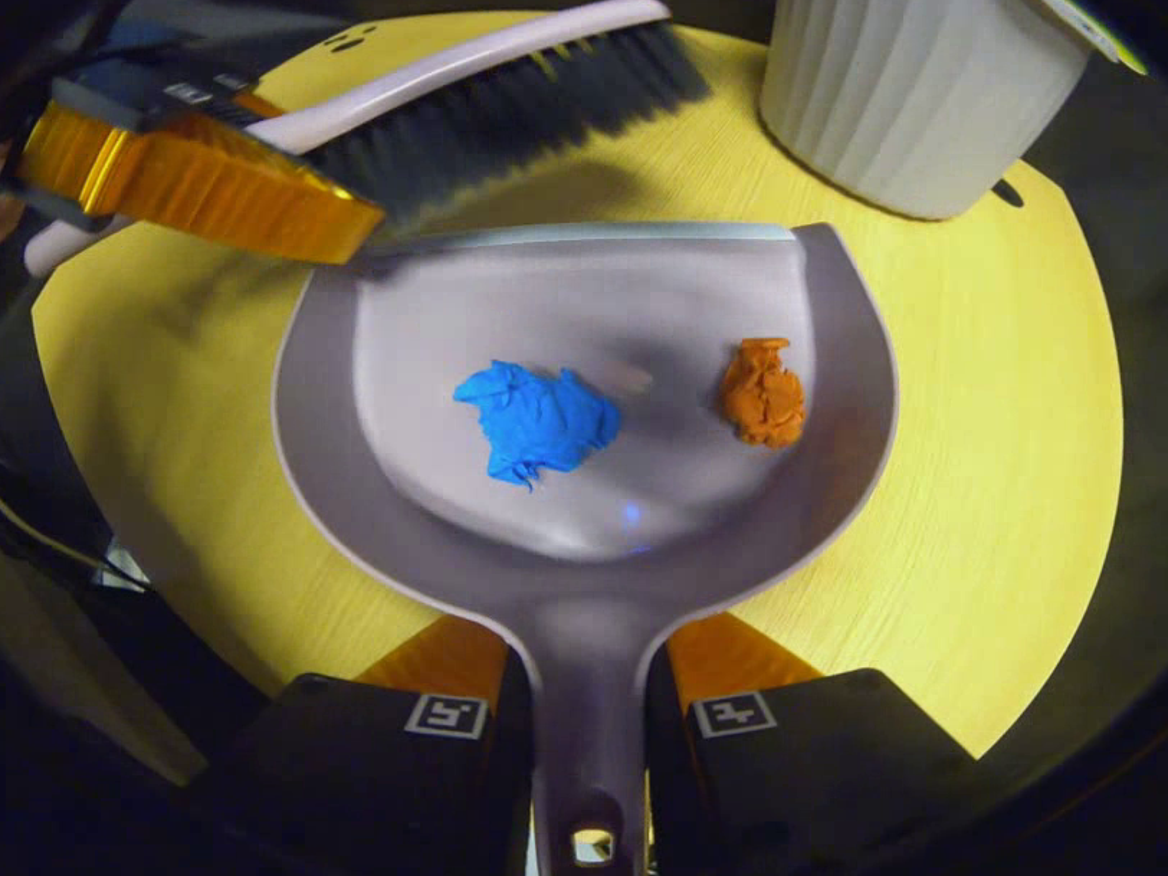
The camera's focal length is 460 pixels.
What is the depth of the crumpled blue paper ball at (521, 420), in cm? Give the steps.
Physical size ≈ 4.4 cm
Opposite edges: (484, 438), (591, 389)
Apparent size = √((591 - 484)² + (438 - 389)²) = 118 px
Depth = focal length × physical size / apparent size = 460 × 4.4 / 118 = 17.2 cm
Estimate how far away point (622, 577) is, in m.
0.135
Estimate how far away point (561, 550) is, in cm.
15.0
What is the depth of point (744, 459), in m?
0.157
